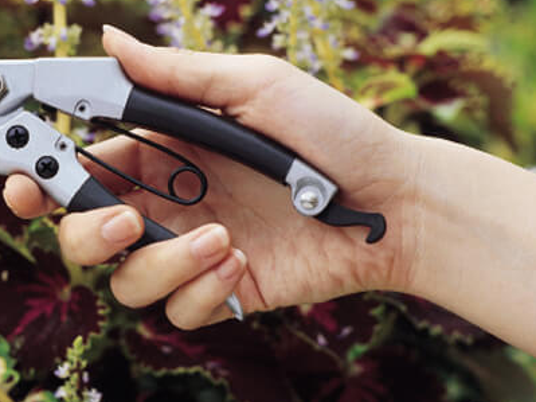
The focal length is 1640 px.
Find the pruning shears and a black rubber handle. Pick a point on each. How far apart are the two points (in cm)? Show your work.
Pruning shears: at (86, 102), depth ~ 52.4 cm
Black rubber handle: at (208, 132), depth ~ 51.4 cm
Offset in the image plane ~ 3.9 cm
Depth offset = 52.4 - 51.4 = 1.0 cm
Straight-line distance = sqrt(offset in the image plane**2 + depth offset**2) = sqrt(3.9**2 + 1.0**2) = 4.0 cm
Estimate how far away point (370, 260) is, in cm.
55.2
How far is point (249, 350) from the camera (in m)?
0.569
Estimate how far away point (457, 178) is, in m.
0.545
